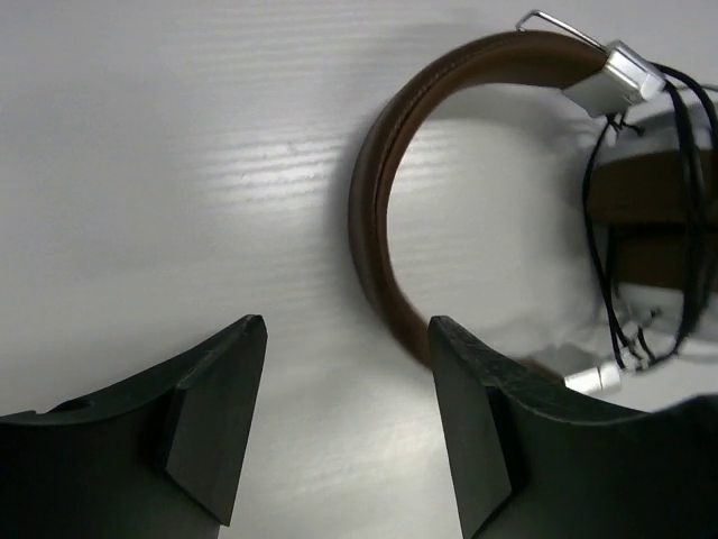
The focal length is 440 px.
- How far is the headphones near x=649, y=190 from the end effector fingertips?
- 13.6 cm
